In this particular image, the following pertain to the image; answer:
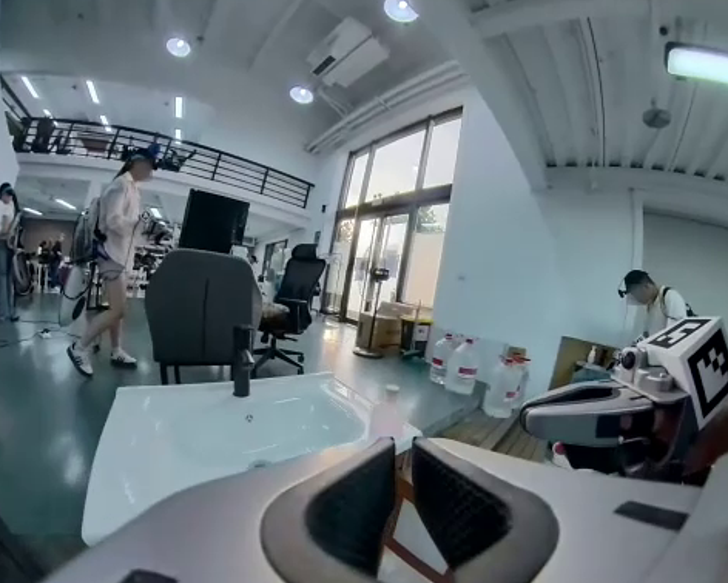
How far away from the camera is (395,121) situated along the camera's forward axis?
4.491m

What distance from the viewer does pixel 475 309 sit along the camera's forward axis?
8.671ft

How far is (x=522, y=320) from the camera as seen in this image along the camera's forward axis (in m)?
2.194

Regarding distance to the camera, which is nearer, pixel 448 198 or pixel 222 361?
pixel 222 361

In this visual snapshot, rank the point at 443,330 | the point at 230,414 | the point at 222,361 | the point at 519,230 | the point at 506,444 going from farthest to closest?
the point at 443,330 → the point at 519,230 → the point at 506,444 → the point at 222,361 → the point at 230,414

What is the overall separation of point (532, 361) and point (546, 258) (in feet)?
3.799

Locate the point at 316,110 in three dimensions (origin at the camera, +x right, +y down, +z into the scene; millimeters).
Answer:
(-1407, -4971, 5690)

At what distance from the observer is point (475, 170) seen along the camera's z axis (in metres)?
2.872

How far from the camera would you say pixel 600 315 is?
5.141 ft

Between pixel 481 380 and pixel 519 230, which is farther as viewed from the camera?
pixel 519 230

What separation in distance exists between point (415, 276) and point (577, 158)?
9.177 feet

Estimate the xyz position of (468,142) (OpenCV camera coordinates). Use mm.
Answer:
(1472, -2287, 3014)

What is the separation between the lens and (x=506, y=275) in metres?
2.404

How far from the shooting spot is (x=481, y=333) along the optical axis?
2.531 m

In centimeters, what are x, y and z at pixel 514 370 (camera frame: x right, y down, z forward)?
(128.0, 66.8, 165.7)

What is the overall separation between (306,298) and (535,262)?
2.415m

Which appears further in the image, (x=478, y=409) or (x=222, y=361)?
(x=478, y=409)

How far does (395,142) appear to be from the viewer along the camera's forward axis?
187.50 inches

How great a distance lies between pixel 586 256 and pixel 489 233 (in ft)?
3.844

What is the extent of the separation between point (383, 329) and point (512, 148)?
8.565ft

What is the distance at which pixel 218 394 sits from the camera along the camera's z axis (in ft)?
1.708

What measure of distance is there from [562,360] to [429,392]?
1.457 metres

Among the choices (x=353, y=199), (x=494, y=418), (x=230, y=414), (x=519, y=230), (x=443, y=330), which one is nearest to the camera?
(x=230, y=414)
